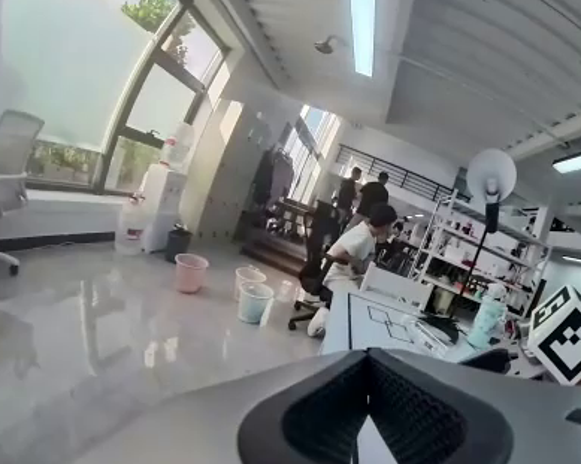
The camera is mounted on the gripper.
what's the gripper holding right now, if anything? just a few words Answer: nothing, it's empty
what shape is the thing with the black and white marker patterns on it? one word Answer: cube
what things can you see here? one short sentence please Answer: there are some people, a desk, a few buckets, a water dispenser, shelves, an office chair and large windows.
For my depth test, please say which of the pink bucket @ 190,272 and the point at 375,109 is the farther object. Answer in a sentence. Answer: The point at 375,109 is the farther one.
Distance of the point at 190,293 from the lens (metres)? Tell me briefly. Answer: Close to 1.89 m.
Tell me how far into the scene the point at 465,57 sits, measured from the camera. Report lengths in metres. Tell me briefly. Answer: 1.38 m, roughly.
